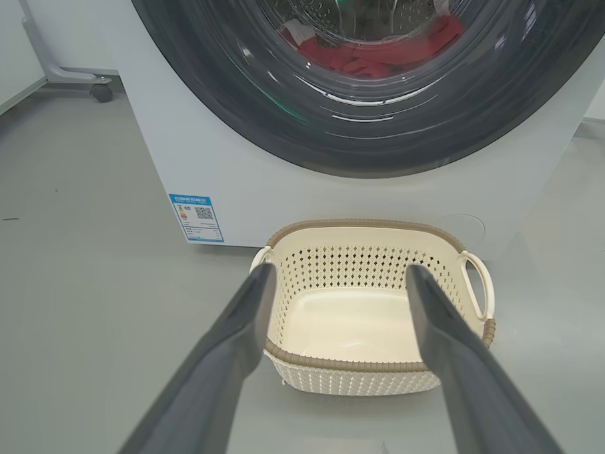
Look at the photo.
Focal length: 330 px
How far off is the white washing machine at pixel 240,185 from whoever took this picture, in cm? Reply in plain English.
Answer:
49.6 centimeters, roughly.
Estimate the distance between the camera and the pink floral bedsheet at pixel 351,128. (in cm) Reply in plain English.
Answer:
No pink floral bedsheet in view, so I can't say.
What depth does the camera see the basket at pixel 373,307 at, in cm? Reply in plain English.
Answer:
The camera is 51.6 centimeters from the basket at pixel 373,307.
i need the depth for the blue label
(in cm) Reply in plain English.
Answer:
I'd say 55.6 centimeters.
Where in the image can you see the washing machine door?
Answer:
240,87
